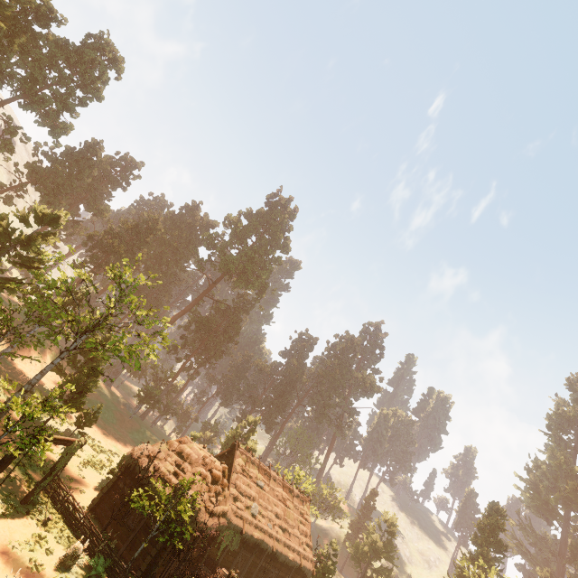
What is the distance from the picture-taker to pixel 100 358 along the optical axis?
31.7 m

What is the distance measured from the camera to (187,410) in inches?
2413

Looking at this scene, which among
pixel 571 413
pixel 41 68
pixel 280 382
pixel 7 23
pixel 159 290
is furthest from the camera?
pixel 571 413

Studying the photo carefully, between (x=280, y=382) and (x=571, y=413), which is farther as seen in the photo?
(x=571, y=413)

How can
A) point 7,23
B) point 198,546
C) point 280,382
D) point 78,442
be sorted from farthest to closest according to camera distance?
point 280,382 > point 7,23 > point 198,546 > point 78,442

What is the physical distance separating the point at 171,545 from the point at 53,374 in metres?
32.8

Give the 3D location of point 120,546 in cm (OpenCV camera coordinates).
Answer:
(-1014, 1553, 1741)

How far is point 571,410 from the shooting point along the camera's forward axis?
74.2 meters

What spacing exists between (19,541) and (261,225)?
182 ft

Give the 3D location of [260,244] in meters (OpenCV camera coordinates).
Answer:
(-6.29, -9.89, 63.94)

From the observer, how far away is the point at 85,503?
63.7ft

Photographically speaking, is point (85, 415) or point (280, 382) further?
point (280, 382)

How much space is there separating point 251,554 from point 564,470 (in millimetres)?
80500

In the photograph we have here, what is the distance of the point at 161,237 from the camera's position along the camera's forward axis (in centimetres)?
5575

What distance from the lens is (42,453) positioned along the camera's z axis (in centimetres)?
1263

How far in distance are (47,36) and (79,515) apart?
152 feet

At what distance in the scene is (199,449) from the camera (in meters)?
21.9

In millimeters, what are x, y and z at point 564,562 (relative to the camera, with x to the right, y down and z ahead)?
(56416, 55862, 59094)

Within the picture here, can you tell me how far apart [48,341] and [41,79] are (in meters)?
32.5

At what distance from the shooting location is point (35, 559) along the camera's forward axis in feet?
42.0

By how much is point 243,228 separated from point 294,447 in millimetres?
52348

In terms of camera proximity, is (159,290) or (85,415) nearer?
(85,415)

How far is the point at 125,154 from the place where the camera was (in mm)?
54625
